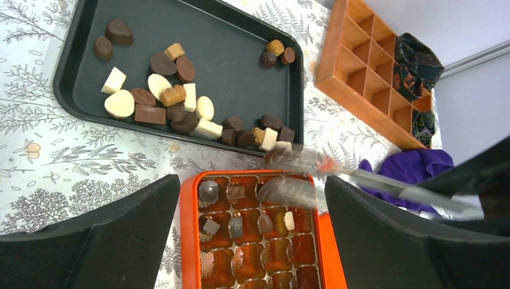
Relative to my fingers, the chocolate at (117,33) is on my left.
In this image, the black tray at (222,36) sits on the gripper's left.
The separation between the fingertips and the orange compartment box at (248,260) measures 218 mm.
The remaining forward travel before the fingers are even with the black tray at (222,36) is 329 mm.
